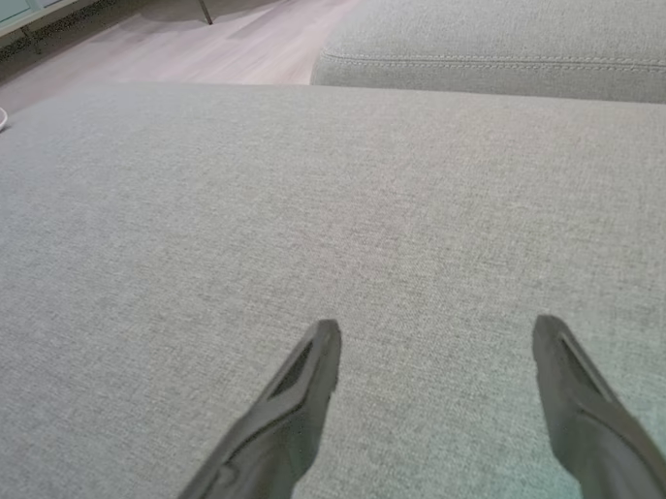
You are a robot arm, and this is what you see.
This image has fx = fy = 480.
Query: How much farther from the viewer is the spot at column 307, row 20 than the spot at column 463, row 67?
Result: 137.8 cm.
Query: So how far away from us is the spot at column 292, row 263 in this picture?
Result: 21.1 cm.
Query: Depth difference? the spot at column 108, row 150 vs. the spot at column 469, row 320.
Result: 20.1 cm.
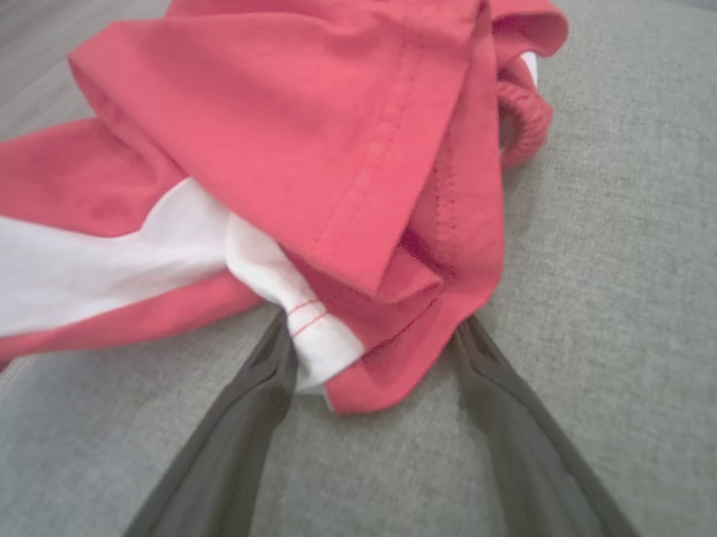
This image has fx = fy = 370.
Query: How much farther from the viewer is the spot at column 661, row 126 than the spot at column 715, row 509?
Result: 5.1 cm.
Query: So how far away from us is the spot at column 393, row 496 in this picture?
Result: 7.3 cm.
Query: Depth difference? the spot at column 687, row 224 vs. the spot at column 673, row 423.
Result: 2.3 cm.
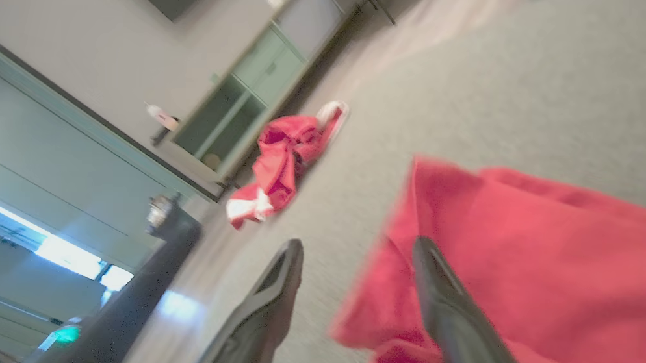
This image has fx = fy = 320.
Query: How much farther from the viewer is the spot at column 288, row 159 than the spot at column 398, row 119?
Result: 10.0 cm.
Query: So how far away from us is the spot at column 2, row 115 in this picture?
Result: 236.6 cm.
Query: Depth difference? the spot at column 211, row 66 vs. the garment at pixel column 586, row 256.
Result: 227.2 cm.
